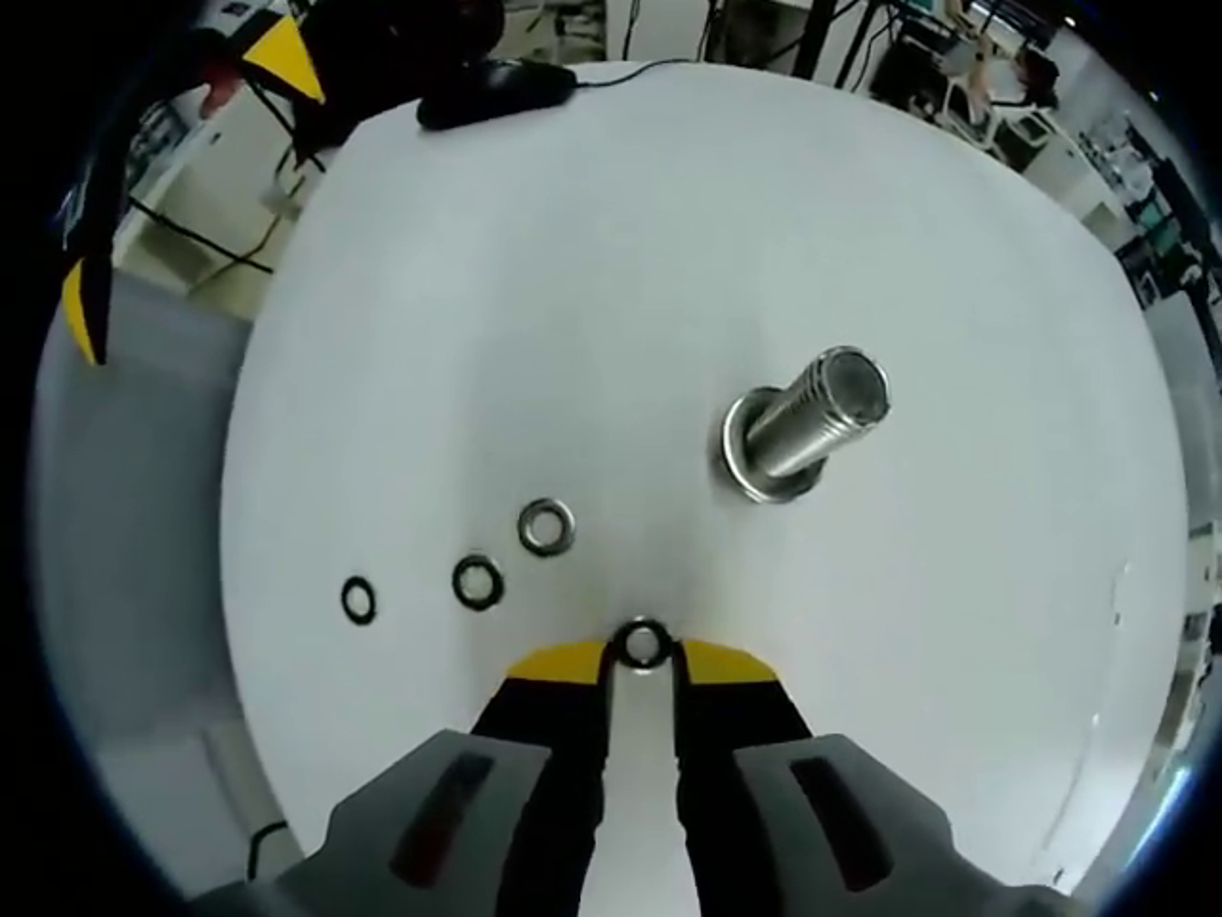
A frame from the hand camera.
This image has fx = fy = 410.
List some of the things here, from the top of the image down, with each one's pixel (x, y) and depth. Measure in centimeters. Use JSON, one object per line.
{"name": "metal washer", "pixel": [741, 415], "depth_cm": 12.0}
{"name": "silver metal bolt", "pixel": [776, 446], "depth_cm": 9.8}

